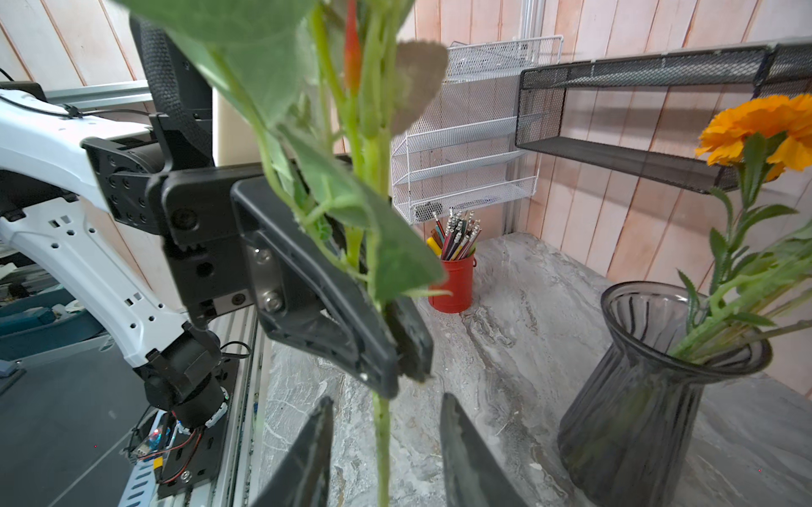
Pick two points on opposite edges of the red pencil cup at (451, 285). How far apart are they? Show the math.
Actual size ≈ 11.0 cm
Opposite edges: (448, 313), (454, 260)
Apparent size = sqrt((454 - 448)^2 + (313 - 260)^2) = 53 px
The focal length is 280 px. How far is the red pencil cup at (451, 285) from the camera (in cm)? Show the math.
Depth = focal length * actual size / apparent size = 280 * 11.0 / 53 = 58.1 cm
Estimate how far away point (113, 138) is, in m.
0.210
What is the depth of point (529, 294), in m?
0.591
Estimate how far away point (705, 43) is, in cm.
40.1
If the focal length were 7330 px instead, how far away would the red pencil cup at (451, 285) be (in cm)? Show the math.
Depth = focal length * actual size / apparent size = 7330 * 11.0 / 53 = 1521.3 cm
